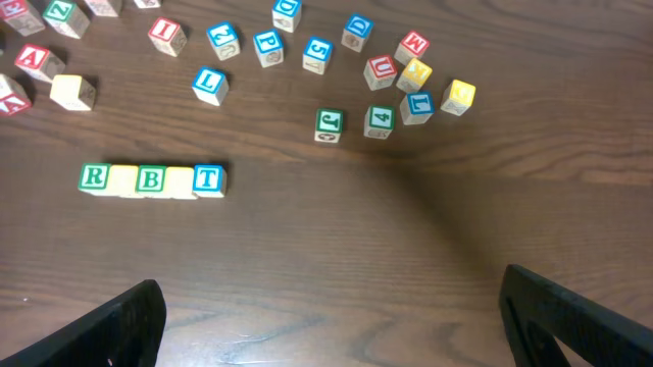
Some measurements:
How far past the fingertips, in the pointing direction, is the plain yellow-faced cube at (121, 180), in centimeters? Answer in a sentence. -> In the pointing direction, the distance still to close between the jaws and the plain yellow-faced cube at (121, 180) is 25.2 cm.
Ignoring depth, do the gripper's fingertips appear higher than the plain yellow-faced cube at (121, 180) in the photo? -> No.
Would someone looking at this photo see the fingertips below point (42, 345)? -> No.
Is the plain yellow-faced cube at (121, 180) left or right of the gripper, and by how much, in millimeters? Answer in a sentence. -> Compared with the fingertips, the plain yellow-faced cube at (121, 180) sits off to the side by 220 mm left.
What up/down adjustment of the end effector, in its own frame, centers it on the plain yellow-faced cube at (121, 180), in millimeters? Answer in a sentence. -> The up/down offset of the plain yellow-faced cube at (121, 180) from the tool axis, in the tool frame, is 76 mm down.
